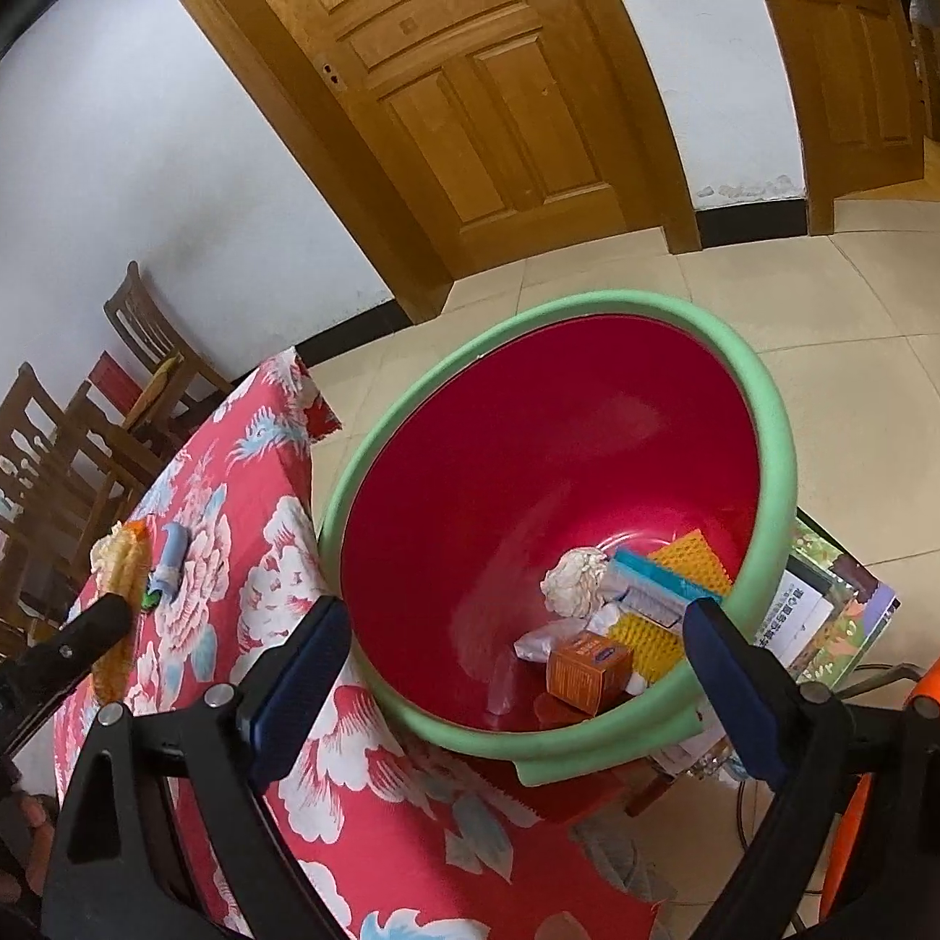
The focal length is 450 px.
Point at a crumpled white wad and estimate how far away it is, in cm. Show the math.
Pixel: (575, 582)
Edge pixels: (571, 617), (576, 548)
Size in pixels = √((576 − 571)² + (617 − 548)²) = 69 px
True size ≈ 6.5 cm
Depth = focal length × true size ÷ size in pixels = 450 × 6.5 ÷ 69 = 42.4 cm
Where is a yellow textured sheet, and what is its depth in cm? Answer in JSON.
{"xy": [689, 560], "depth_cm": 36.9}
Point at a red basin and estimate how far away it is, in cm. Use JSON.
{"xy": [775, 449], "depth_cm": 13.9}
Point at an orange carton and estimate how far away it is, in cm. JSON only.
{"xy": [587, 668], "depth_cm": 29.8}
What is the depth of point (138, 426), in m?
1.239
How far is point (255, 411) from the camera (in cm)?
33.4
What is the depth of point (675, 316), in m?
0.194
